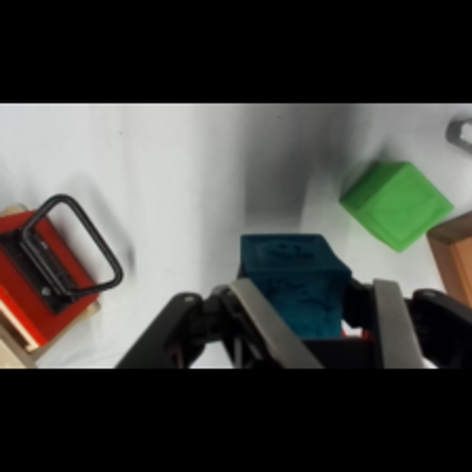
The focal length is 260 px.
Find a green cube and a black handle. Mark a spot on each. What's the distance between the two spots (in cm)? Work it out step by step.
Green cube: pixel (395, 203), depth ≈ 20.9 cm
Black handle: pixel (26, 239), depth ≈ 23.5 cm
Difference in the image plane ≈ 32.5 cm
Depth difference = 23.5 − 20.9 = 2.6 cm
Total distance = √(difference in the image plane² + depth difference²) = √(32.5² + 2.6²) = 32.6 cm
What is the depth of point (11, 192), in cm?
27.8
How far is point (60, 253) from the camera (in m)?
0.273
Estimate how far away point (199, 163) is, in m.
0.257
